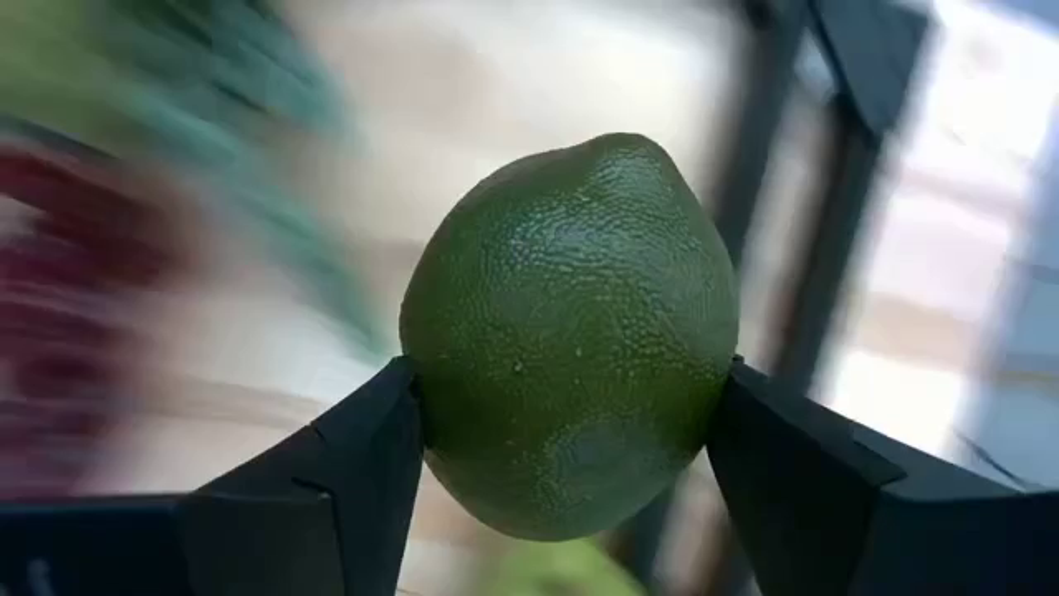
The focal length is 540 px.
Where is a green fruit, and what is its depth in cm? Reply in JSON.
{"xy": [571, 305], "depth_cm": 8.2}
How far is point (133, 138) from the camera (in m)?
0.222
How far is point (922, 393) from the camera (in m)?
0.273
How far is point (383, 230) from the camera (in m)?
0.238
